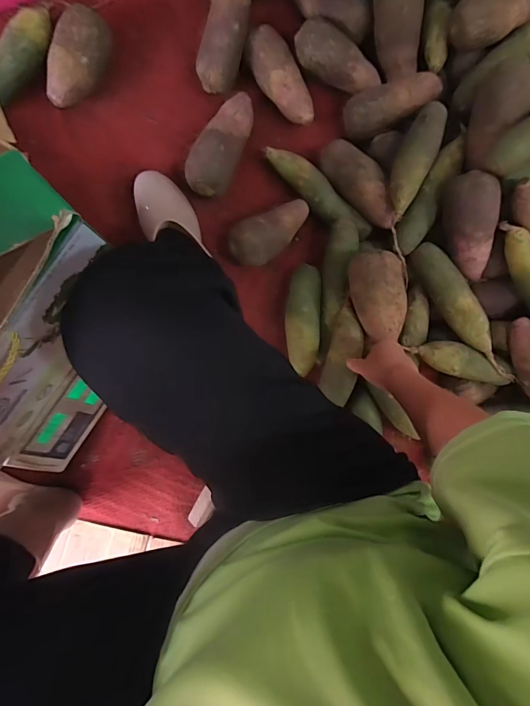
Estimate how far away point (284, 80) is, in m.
0.604
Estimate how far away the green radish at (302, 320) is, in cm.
67.1
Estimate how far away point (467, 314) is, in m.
0.624
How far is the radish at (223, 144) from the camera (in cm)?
62.0
